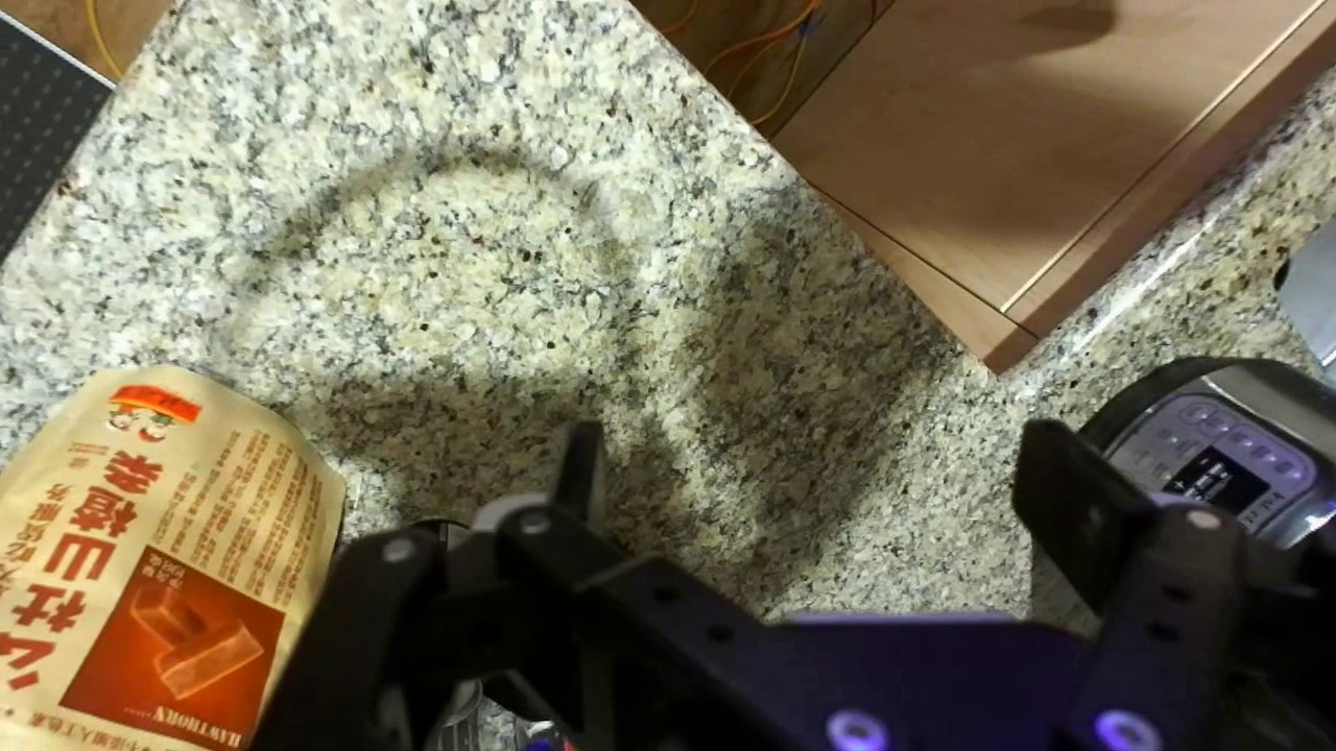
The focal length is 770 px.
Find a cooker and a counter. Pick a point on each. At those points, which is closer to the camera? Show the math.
Cooker: pixel (1222, 447), depth ≈ 50.8 cm
Counter: pixel (501, 282), depth ≈ 44.5 cm
Comparison: 44.5 < 50.8
Closer: counter
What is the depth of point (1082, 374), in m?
0.595
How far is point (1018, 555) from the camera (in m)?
0.681
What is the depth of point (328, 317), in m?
0.430
